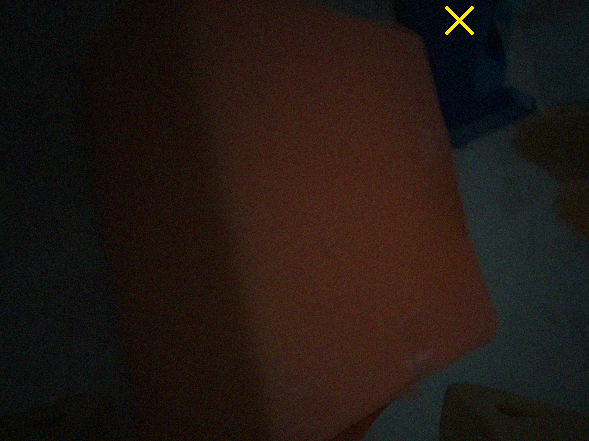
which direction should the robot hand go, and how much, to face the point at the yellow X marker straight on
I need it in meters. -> Right: 0.126 meters, then up: 0.026 meters
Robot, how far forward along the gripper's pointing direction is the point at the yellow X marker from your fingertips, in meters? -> 0.326 meters
